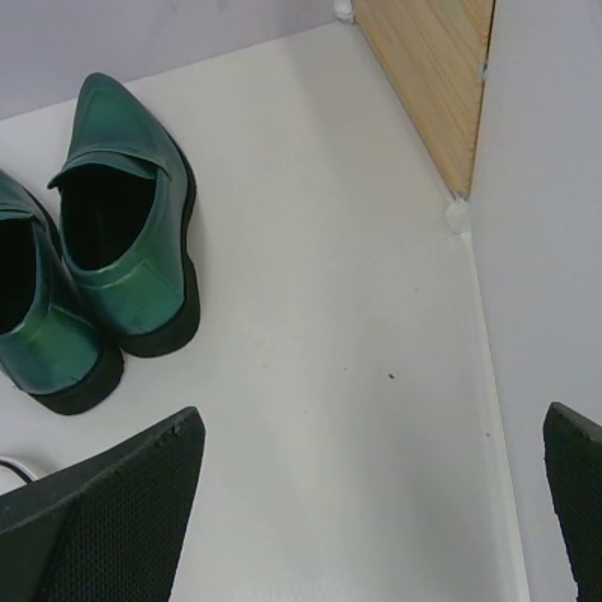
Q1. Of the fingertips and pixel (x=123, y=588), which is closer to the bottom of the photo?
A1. pixel (x=123, y=588)

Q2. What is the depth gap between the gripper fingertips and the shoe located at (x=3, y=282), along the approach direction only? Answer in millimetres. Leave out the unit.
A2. 245

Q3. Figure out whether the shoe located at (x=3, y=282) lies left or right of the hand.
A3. left

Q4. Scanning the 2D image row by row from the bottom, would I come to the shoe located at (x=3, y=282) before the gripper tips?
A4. no

